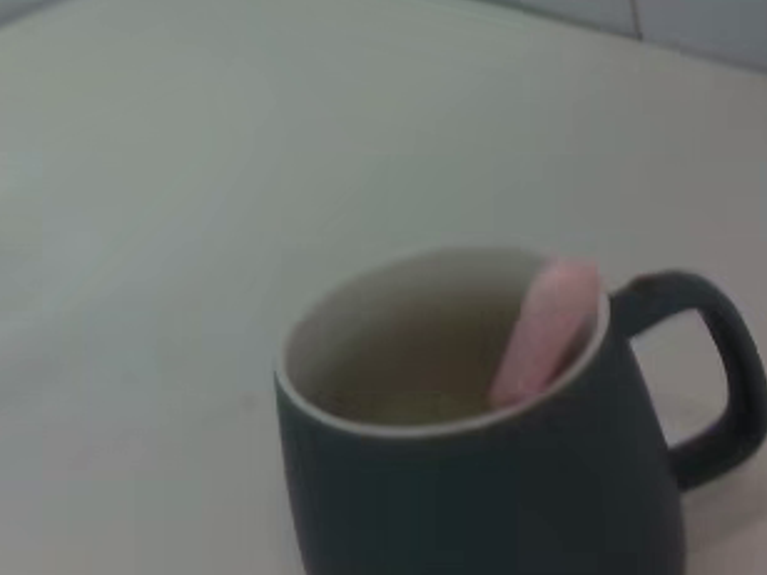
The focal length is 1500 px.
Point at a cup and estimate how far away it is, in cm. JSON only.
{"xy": [491, 556], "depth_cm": 32.7}
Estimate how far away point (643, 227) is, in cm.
53.4
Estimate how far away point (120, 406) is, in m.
0.519
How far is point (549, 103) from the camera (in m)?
0.642
